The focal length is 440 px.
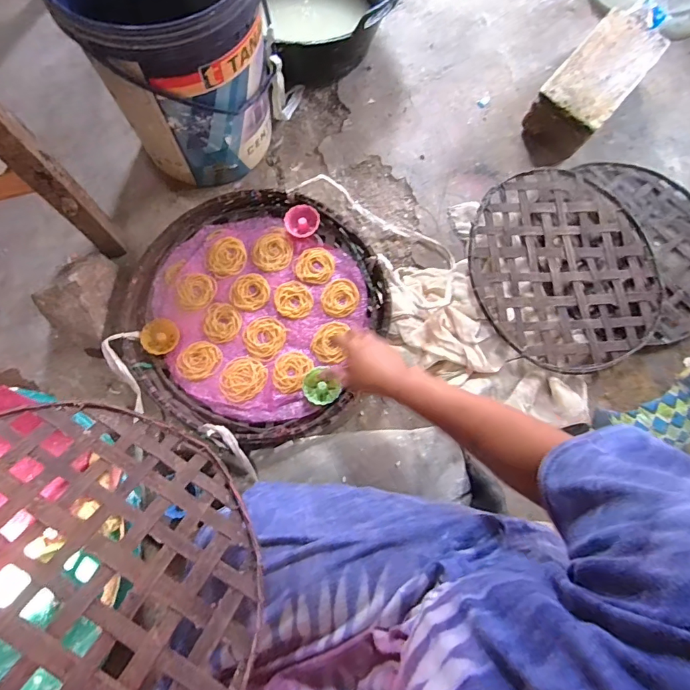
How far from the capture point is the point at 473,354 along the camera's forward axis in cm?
80.2

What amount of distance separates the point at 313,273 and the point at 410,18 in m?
0.75

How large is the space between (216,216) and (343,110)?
0.42 metres

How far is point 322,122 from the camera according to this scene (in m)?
0.98

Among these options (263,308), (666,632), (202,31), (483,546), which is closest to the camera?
(666,632)

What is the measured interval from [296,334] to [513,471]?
423 mm

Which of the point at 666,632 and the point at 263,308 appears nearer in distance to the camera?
the point at 666,632

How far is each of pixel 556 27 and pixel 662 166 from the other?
444 mm

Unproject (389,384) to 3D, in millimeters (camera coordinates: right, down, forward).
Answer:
(57, 48, 573)

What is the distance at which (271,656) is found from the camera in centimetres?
53.8

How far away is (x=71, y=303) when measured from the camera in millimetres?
697

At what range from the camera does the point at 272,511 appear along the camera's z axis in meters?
0.56

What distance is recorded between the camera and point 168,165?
2.744 feet

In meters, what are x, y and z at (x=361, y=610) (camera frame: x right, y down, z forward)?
(0.017, 0.287, 0.500)

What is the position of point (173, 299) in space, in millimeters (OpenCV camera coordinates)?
(-308, -83, 776)

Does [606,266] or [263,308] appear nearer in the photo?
[263,308]

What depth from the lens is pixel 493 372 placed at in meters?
0.81

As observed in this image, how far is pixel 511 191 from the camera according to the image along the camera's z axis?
2.869 ft

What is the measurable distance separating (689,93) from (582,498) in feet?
4.03

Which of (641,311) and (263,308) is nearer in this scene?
(263,308)

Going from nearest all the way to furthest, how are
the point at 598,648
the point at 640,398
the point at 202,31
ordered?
the point at 598,648
the point at 202,31
the point at 640,398

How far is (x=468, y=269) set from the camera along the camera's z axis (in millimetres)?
840

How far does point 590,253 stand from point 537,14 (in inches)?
26.57
